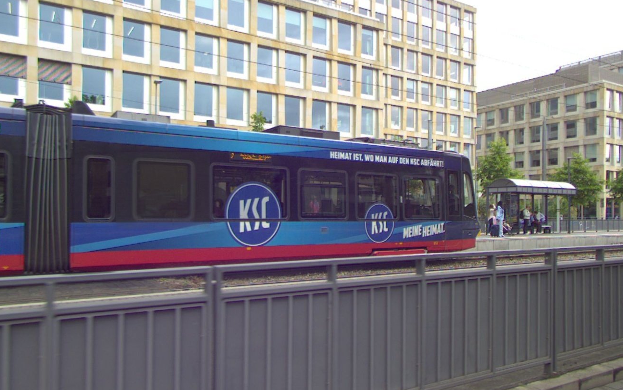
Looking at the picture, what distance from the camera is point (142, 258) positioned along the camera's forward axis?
31.5ft

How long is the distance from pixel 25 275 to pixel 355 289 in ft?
24.4

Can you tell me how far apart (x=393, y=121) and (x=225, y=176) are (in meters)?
52.5

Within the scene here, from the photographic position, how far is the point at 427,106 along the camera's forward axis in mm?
65507

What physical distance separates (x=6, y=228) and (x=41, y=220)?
1.95ft

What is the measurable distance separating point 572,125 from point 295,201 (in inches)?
3124

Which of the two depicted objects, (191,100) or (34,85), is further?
(191,100)

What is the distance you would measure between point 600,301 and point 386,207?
9.09 metres

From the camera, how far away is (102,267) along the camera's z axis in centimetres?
921

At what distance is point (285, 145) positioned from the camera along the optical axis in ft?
38.0

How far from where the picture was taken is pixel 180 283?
9216 mm

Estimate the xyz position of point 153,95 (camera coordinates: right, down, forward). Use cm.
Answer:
(-1178, -710, 3440)

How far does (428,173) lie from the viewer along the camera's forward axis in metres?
14.3

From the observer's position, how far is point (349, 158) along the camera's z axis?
1264 cm

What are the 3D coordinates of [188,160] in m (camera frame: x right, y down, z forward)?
(-2.72, -0.73, 10.24)

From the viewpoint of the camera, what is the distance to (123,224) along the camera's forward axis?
9370mm

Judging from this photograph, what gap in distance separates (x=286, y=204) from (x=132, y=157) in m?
3.83

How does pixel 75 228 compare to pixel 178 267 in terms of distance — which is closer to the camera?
pixel 75 228

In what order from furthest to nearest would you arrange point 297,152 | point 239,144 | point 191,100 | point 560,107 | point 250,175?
point 560,107 → point 191,100 → point 250,175 → point 297,152 → point 239,144

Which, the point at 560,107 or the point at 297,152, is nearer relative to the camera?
the point at 297,152

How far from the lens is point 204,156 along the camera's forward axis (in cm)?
1054

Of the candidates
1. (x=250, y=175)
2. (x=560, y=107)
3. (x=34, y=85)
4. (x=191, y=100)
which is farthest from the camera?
(x=560, y=107)

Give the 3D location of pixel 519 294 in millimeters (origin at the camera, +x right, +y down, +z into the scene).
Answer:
(1556, 717, 3616)
